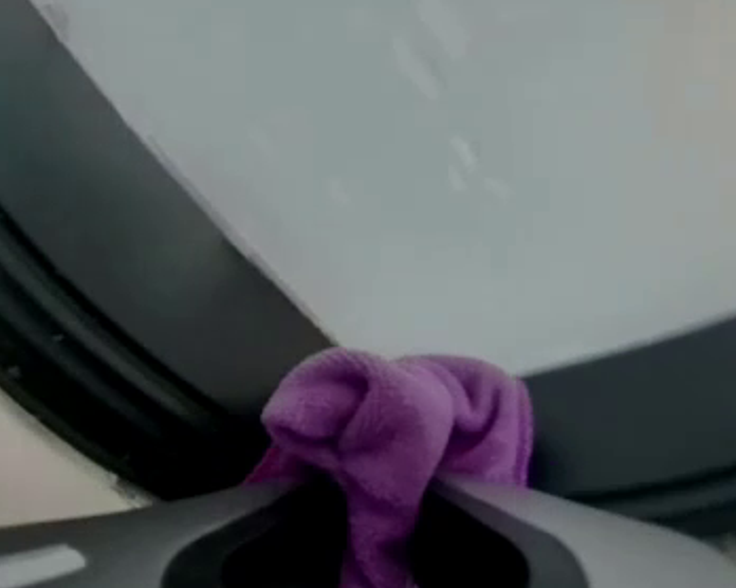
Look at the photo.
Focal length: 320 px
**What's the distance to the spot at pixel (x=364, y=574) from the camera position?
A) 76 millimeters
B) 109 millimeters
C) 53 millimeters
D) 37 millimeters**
A)

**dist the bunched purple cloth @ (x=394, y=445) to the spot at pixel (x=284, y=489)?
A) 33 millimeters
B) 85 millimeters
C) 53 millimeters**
A)

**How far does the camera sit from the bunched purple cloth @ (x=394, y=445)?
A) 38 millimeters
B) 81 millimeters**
B)

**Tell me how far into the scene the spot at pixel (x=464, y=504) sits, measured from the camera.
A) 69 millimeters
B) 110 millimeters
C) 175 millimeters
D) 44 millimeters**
A)

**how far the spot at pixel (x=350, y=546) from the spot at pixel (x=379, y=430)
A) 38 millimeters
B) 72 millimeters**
A)

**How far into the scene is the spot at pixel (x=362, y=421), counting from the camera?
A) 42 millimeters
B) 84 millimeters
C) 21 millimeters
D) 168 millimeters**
B)

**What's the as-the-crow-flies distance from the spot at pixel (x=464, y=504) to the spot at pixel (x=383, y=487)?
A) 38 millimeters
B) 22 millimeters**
B)

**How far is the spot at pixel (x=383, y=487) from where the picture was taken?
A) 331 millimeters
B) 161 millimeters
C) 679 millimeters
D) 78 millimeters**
D)

